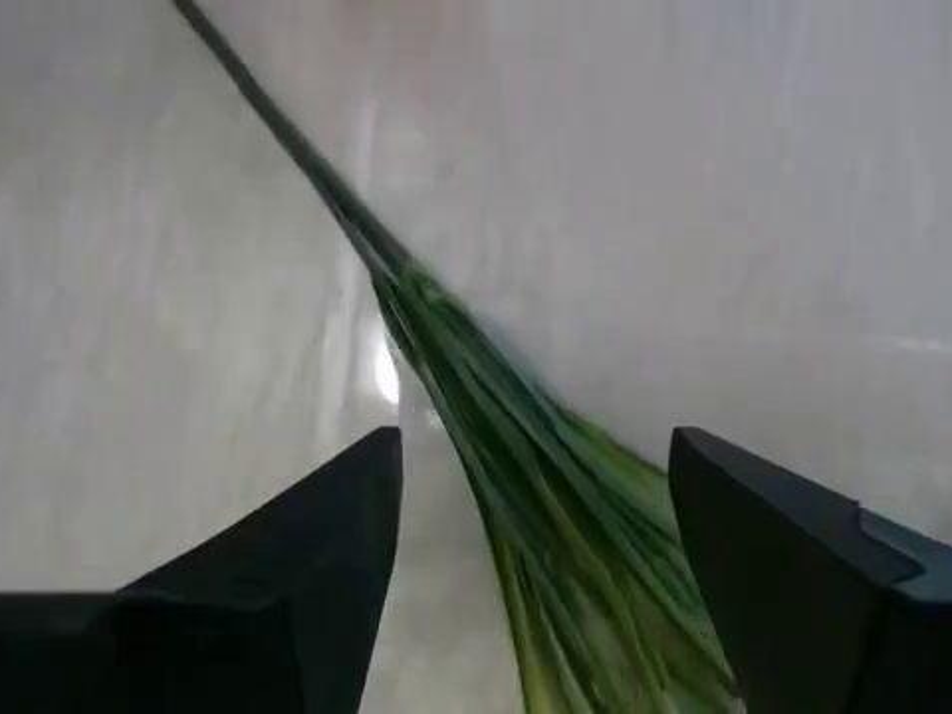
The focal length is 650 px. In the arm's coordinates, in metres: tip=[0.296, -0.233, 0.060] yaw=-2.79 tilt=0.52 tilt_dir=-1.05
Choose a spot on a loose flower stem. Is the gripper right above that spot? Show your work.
Loose flower stem: at (514, 467)
Where the gripper would land: (554, 457)
Gap right in the image ≈ -0.011 m
Gap up in the image ≈ -0.003 m
Image right, in the arm's axes = (cos(yaw), sin(yaw)) = (cos(-2.79), sin(-2.79)) = (-0.939, -0.344)
Image up, in the arm's axes = (-sin(yaw), cos(yaw)) = (0.344, -0.939)
Move = gap right × image right + gap up × image up = -0.011 × (-0.939, -0.344) + (-0.003) × (0.344, -0.939) = (0.009, 0.007) m
Target = tip + move = (0.296, -0.233) + (0.009, 0.007) = (0.305, -0.226) m
Distance to move = √(0.009² + 0.007²) = 0.011 m
Lined up (within 0.02 m)? 0.011 < 0.02, so yes
